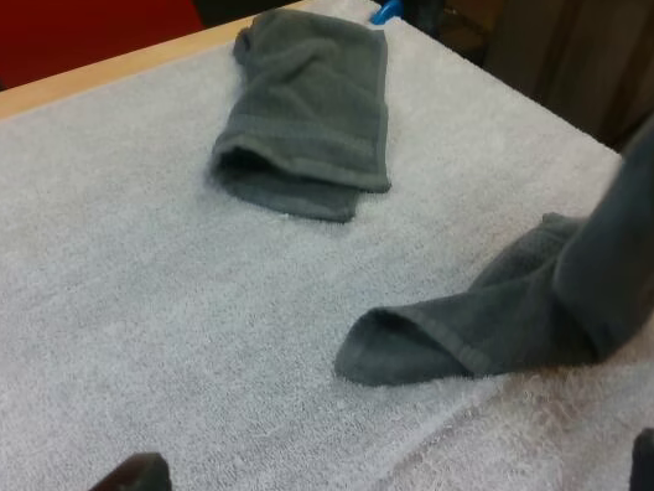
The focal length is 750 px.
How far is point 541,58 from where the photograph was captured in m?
1.44

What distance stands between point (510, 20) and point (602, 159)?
0.85 metres

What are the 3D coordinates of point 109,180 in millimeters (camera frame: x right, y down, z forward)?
(-166, -50, 592)

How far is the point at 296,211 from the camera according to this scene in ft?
1.91

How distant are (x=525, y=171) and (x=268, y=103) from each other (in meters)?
0.23

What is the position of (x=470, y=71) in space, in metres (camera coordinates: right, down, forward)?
(0.145, -0.176, 0.767)

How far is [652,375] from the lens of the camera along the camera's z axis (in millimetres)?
500

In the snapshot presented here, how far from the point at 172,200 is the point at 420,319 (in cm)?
21.6

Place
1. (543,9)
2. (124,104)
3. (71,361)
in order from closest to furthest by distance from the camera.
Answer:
(71,361)
(124,104)
(543,9)

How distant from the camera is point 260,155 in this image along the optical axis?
1.916ft

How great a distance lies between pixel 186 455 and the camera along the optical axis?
1.406 feet

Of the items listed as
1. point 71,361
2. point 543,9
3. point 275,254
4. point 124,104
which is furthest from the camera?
point 543,9

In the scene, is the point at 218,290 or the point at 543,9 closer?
the point at 218,290

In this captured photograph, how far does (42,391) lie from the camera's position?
0.45 meters

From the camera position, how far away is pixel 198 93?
2.257ft

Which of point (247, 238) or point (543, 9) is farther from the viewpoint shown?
point (543, 9)

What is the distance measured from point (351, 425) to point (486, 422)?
3.33 inches

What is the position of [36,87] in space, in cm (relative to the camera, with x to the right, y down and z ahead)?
(-24.9, -13.5, 67.1)

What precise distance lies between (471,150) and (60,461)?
42.3 centimetres

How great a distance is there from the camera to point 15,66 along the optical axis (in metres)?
0.96

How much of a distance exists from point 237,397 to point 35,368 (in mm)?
122

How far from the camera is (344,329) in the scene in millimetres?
506

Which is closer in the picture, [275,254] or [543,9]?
[275,254]
